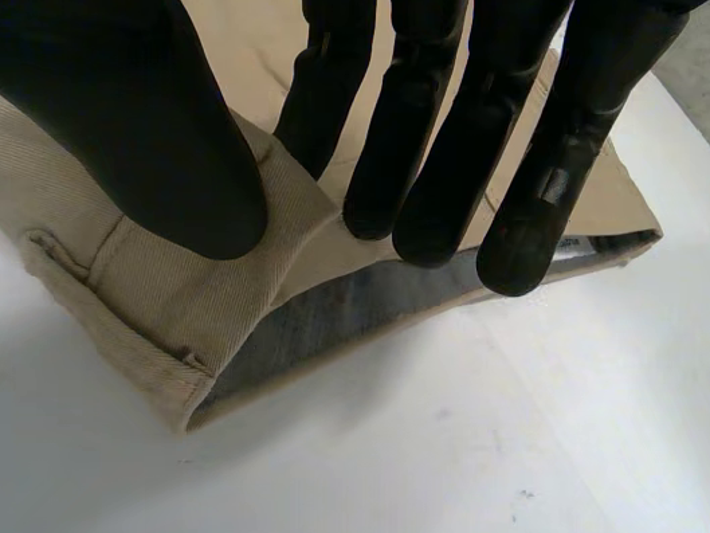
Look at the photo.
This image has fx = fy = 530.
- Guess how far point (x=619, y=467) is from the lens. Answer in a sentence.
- In camera coordinates, point (x=619, y=467) has a depth of 23.3 cm.
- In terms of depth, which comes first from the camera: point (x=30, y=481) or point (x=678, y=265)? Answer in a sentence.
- Between point (x=30, y=481) and point (x=678, y=265), the one closer to the camera is point (x=30, y=481).
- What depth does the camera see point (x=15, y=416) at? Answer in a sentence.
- Point (x=15, y=416) sits 12.5 cm from the camera.
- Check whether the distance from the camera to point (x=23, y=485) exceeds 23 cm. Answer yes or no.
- no
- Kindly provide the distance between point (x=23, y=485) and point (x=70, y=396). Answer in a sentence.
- The 3D distance between point (x=23, y=485) and point (x=70, y=396) comes to 2.3 cm.
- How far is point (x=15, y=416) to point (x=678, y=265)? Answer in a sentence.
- The actual distance between point (x=15, y=416) and point (x=678, y=265) is close to 40.3 cm.
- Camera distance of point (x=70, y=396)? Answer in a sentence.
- The range from the camera to point (x=70, y=396) is 13.4 cm.
